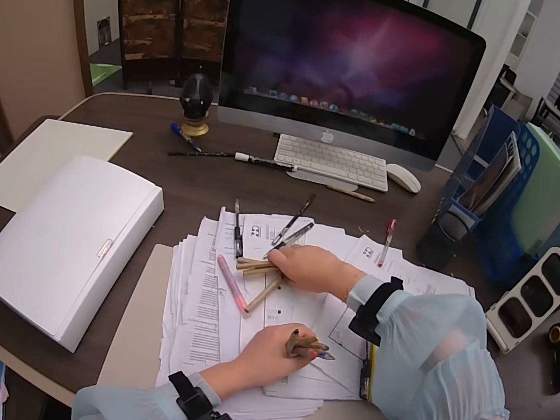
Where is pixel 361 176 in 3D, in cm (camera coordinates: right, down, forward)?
(19.6, -8.2, 73.3)

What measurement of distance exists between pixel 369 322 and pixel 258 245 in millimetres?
249

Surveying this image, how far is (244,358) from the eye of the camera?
0.348 m

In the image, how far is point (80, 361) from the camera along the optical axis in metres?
0.344

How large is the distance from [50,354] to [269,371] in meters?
0.335

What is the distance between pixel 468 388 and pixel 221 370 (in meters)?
0.287

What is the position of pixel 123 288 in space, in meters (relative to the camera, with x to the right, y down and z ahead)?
(-0.248, 0.123, 0.442)

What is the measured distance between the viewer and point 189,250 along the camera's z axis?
1.672ft

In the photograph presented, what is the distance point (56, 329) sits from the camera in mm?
315

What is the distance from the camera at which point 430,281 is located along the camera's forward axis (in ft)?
1.849

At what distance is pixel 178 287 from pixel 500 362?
696 mm

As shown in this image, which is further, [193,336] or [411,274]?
[411,274]

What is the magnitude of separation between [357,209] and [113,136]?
0.597 metres

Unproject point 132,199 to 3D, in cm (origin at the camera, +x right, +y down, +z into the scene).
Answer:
(-24.3, -2.1, 47.6)

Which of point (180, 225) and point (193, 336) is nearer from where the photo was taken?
point (193, 336)

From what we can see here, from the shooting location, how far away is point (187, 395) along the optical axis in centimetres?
30.7

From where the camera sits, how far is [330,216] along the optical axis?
0.635 m

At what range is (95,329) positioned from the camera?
1.251ft

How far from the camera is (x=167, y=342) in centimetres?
39.9

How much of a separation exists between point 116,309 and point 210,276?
16.2 centimetres
